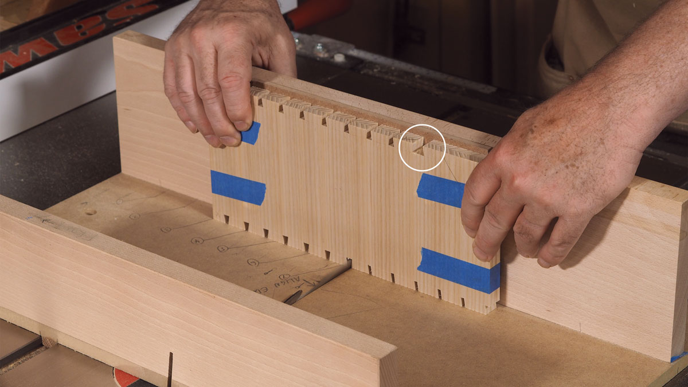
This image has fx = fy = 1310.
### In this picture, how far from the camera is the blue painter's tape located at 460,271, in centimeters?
around 103.7 centimeters

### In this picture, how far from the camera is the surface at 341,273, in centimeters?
around 110.6 centimeters

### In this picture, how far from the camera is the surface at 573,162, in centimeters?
around 93.4 centimeters

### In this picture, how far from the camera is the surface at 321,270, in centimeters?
around 110.6 centimeters

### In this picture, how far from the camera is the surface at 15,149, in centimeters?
around 130.5 centimeters

